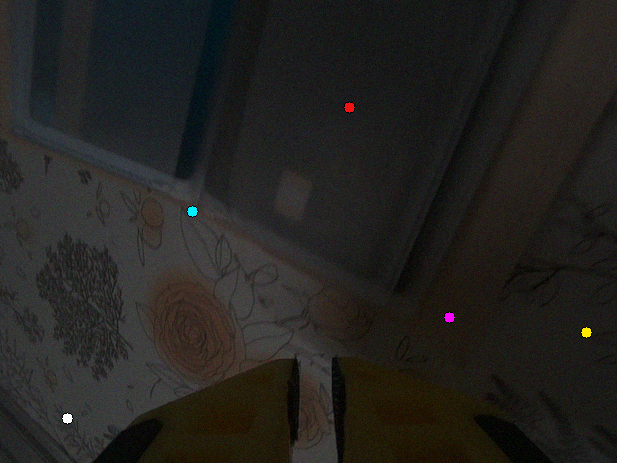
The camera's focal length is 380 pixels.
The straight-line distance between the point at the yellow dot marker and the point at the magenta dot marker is 2.8 centimetres.
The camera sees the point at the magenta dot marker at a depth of 9.2 centimetres.
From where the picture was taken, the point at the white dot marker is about 18.1 centimetres away.
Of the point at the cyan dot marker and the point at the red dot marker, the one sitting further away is the point at the cyan dot marker.
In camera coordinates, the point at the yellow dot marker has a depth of 8.0 centimetres.
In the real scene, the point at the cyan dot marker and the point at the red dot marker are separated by 6.1 centimetres, point to point.
